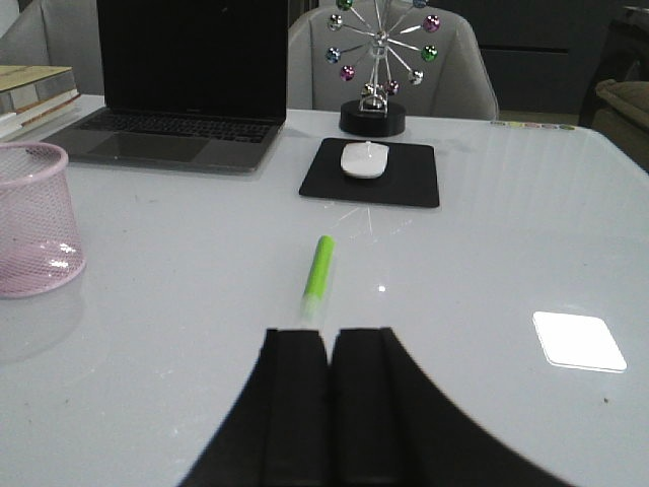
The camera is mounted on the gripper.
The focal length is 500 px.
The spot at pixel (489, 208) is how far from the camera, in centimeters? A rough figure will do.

I'd estimate 57 cm.

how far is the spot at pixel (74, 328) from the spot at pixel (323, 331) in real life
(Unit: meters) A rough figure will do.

Roughly 0.18 m.

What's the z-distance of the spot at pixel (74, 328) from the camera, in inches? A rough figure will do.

I'd estimate 15 in.

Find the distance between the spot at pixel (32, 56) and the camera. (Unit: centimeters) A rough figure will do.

Estimated at 111 cm.

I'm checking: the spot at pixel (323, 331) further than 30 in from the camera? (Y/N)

N

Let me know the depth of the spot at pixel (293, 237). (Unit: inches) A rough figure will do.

I'd say 20 in.

